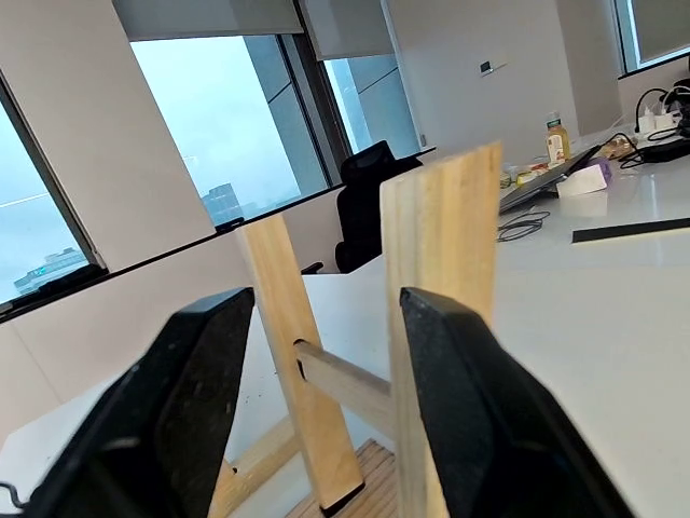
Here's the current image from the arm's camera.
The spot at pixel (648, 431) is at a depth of 0.22 m.
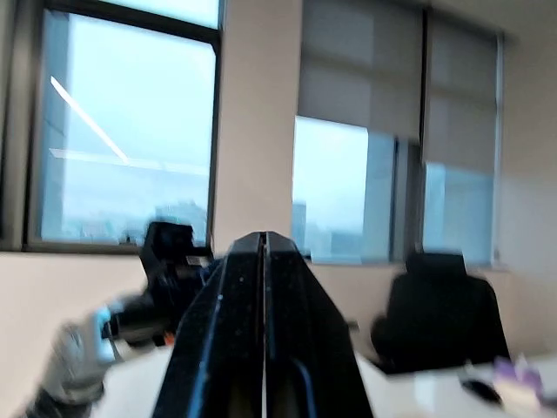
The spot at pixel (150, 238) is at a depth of 0.28 m.
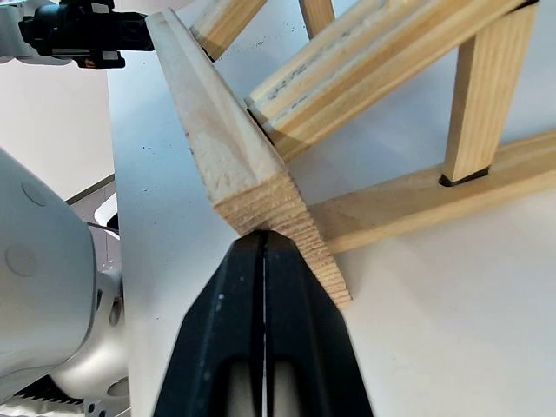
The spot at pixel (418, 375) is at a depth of 0.14 m.
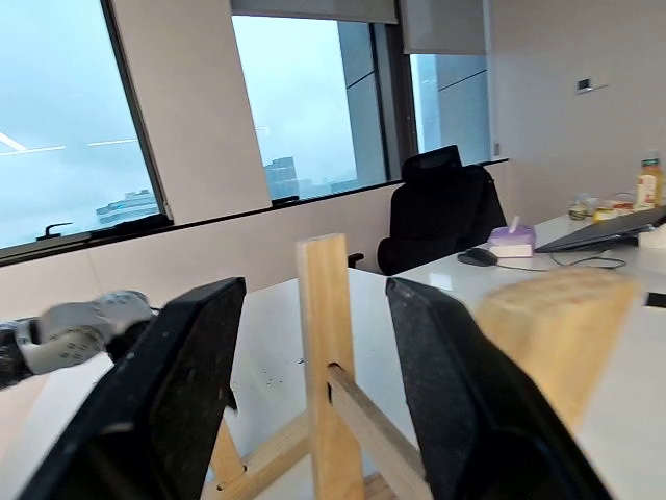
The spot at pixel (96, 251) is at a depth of 1.18 m.
